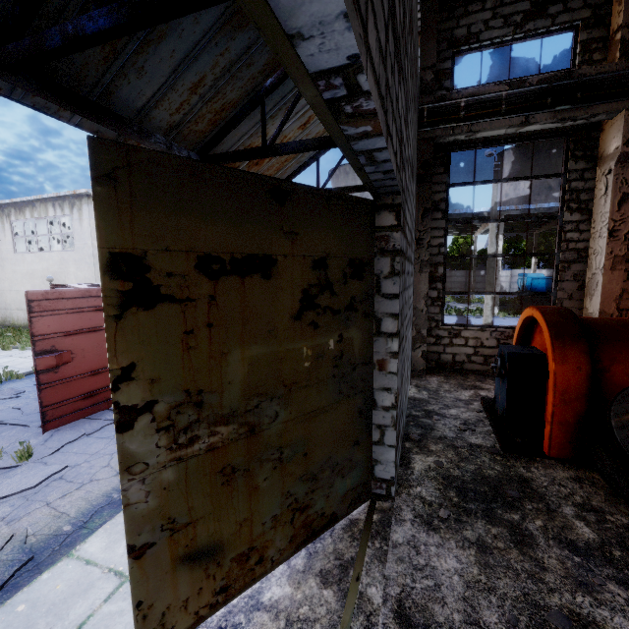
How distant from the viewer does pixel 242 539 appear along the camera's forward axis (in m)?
2.92

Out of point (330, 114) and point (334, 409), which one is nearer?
point (330, 114)

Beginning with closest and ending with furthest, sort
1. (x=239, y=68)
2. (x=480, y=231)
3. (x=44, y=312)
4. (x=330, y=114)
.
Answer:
(x=330, y=114)
(x=239, y=68)
(x=44, y=312)
(x=480, y=231)

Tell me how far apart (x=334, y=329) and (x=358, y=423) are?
4.22 ft

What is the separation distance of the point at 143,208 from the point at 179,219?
0.24m

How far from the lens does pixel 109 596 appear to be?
11.1 feet

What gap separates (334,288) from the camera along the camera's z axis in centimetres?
342

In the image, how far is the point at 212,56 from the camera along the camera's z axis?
2158 millimetres

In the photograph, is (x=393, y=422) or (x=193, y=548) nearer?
(x=193, y=548)

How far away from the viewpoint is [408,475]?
4.72 meters

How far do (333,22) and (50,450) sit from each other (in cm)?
817

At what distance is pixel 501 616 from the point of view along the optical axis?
2738 millimetres

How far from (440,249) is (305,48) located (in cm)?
895

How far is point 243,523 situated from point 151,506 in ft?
3.04

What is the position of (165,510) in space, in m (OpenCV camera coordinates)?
(-1.15, 1.52, 2.44)

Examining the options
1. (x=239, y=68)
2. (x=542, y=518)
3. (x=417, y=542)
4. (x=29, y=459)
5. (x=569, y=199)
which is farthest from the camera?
(x=569, y=199)

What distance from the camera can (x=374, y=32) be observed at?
63.8 inches

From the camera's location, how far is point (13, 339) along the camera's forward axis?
53.0 feet

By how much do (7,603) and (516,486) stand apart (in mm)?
6266

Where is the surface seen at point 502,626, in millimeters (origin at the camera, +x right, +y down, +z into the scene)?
(1593, 2641, 2662)

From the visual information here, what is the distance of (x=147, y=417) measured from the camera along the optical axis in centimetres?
229

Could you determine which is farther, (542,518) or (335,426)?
(542,518)

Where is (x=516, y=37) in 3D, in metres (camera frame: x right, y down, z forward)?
(5.26, -7.20, 8.19)
